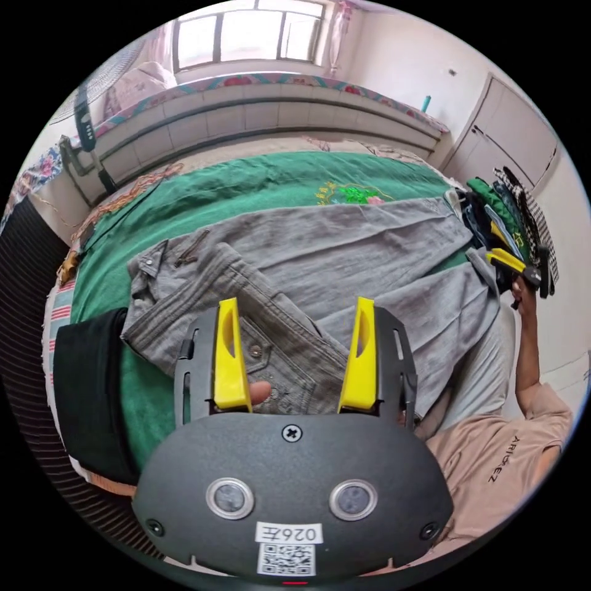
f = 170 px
What distance is the bed at (203, 191) from the camera at? 430 mm
Need depth of the surface at (398, 245) from the camera. 419 mm
Camera-to-surface at (151, 281) range? 284 mm
How far away does the surface at (316, 233) sit from the point where this was shot? 391 mm
From where the camera is, is the surface at (325, 283) the more distant one compared to the surface at (417, 216)? No
If you measured straight from the surface at (276, 270) to the bed at (203, 191) with a ruler, what would you get? 386 mm
